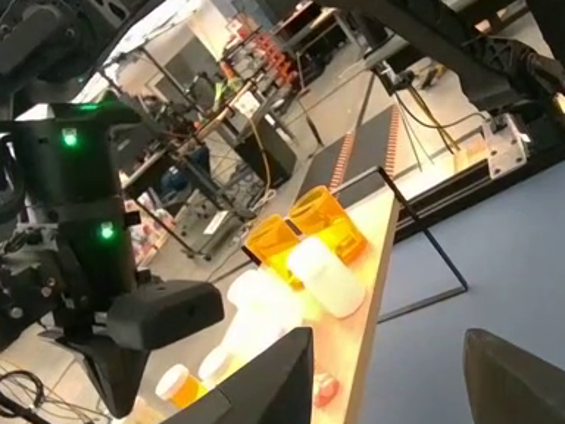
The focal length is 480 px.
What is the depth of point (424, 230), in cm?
50.8
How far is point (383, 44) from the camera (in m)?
1.03
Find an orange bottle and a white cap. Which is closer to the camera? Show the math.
Orange bottle: pixel (321, 221), depth: about 42.2 cm
White cap: pixel (174, 379), depth: about 34.1 cm
Compare the depths: 34.1 < 42.2
Closer: white cap
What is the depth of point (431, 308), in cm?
55.4
